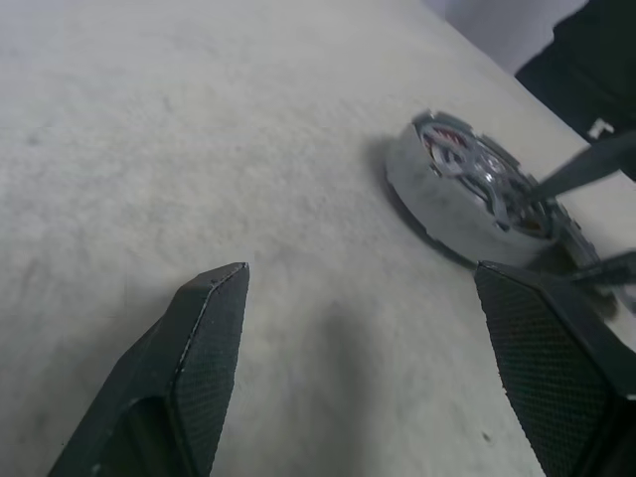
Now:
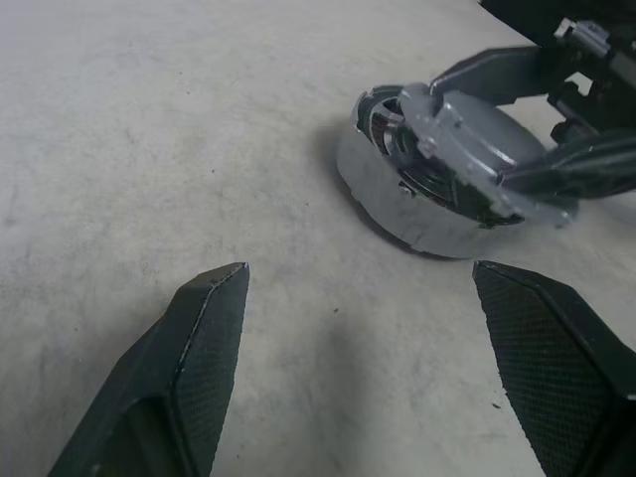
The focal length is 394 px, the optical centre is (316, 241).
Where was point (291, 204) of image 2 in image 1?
[330, 203]
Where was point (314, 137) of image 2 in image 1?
[360, 148]
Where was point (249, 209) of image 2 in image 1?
[288, 198]
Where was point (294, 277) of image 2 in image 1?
[323, 273]
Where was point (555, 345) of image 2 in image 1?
on the gripper
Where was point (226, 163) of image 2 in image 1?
[271, 150]
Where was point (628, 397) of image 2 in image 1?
on the gripper
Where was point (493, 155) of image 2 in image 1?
moved
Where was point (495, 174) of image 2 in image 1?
moved
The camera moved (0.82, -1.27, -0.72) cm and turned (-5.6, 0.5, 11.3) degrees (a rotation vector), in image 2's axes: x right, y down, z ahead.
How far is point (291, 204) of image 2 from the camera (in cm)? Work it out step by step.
Match in image 1: (330, 203)
Lens distortion: small
With the camera's turn undone = (330, 203) rotated by (5.6, -0.5, -11.3) degrees = (315, 162)
Parallax in y = 162 - 204 = -42 px
Pixels from centre = 162 - 241 = -79 px
Depth = (focal length * move down - pixels from centre * move ahead) / parallax = (394 * (-1.27) - (-79) * (-0.72)) / (-42) = (-500.38 - 56.88) / (-42) = -557.26 / (-42) = 13.3 cm
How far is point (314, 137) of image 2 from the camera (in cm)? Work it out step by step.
Match in image 1: (360, 148)
Lens distortion: small
With the camera's turn undone = (360, 148) rotated by (5.6, -0.5, -11.3) degrees = (334, 100)
Parallax in y = 100 - 137 = -37 px
Pixels from centre = 100 - 241 = -141 px
Depth = (focal length * move down - pixels from centre * move ahead) / parallax = (394 * (-1.27) - (-141) * (-0.72)) / (-37) = (-500.38 - 101.52) / (-37) = -601.9 / (-37) = 16.3 cm
